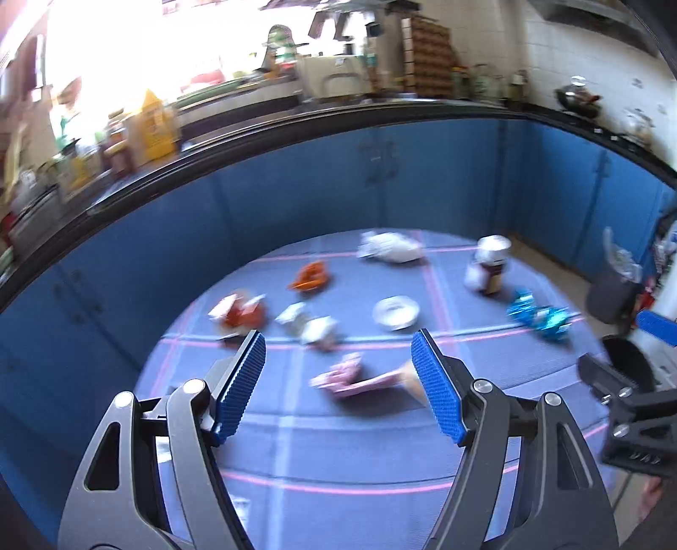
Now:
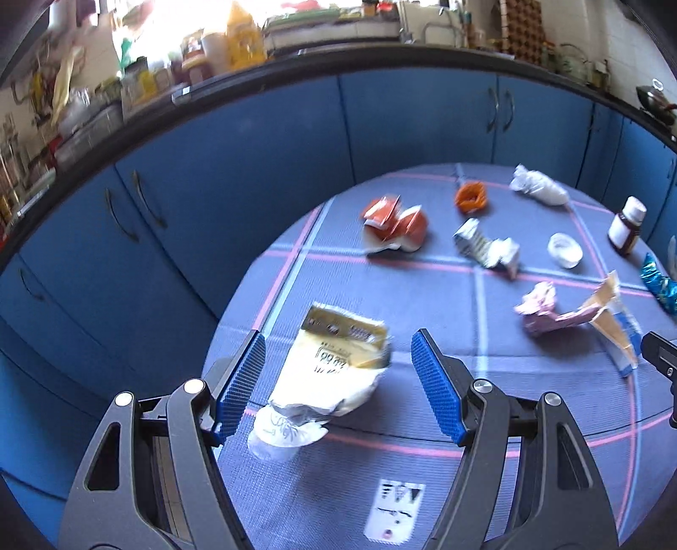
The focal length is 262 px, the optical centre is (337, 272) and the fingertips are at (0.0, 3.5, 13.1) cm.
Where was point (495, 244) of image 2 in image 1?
[313, 323]
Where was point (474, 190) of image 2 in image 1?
[313, 269]
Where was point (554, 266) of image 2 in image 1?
[380, 331]
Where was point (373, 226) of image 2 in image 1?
[221, 319]
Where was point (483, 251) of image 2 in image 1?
[304, 330]
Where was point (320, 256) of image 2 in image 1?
[195, 343]
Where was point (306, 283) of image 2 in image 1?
[183, 364]
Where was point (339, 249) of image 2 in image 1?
[206, 337]
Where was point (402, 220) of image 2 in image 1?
[244, 311]
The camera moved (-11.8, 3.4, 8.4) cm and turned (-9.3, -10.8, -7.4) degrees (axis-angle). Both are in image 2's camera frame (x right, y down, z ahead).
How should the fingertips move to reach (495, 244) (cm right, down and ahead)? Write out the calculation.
In image 1: (313, 323)
Lens distortion: too large to triangulate
Depth: about 20.3 cm
Right of the camera: about 14.1 cm
Down from the camera: about -2.5 cm
Offset = (right, down, depth) - fingertips = (14.1, -2.5, 20.3) - (0.0, 3.5, 13.1) = (14.1, -6.0, 7.2) cm
Would closing now pinch that exact spot? no
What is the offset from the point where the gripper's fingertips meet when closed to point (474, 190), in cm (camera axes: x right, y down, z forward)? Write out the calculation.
In image 1: (313, 269)
Lens distortion: too large to triangulate
Depth: about 26.0 cm
Right of the camera: about 15.7 cm
Down from the camera: about -9.4 cm
Offset = (right, down, depth) - fingertips = (15.7, -9.4, 26.0) - (0.0, 3.5, 13.1) = (15.7, -12.9, 12.9) cm
Would closing now pinch that exact spot? no
